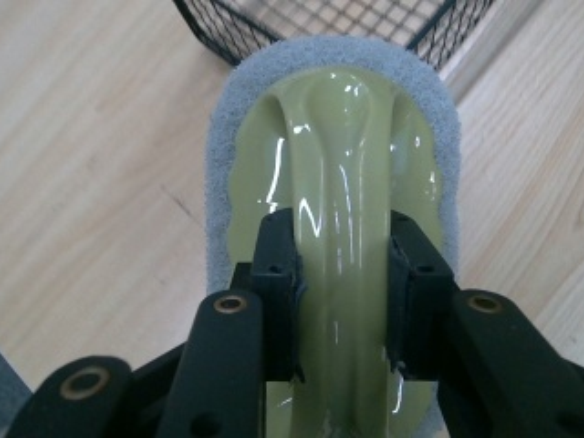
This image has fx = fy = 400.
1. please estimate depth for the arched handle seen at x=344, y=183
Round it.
0.08 m
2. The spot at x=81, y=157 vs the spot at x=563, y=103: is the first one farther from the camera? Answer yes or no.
Yes
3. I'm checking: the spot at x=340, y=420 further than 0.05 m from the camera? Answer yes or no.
Yes
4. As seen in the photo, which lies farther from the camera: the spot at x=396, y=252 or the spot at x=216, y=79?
The spot at x=216, y=79
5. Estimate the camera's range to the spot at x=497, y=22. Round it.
0.24 m
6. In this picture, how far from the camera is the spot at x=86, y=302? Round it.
0.25 m
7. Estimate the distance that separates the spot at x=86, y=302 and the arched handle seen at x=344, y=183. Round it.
0.23 m
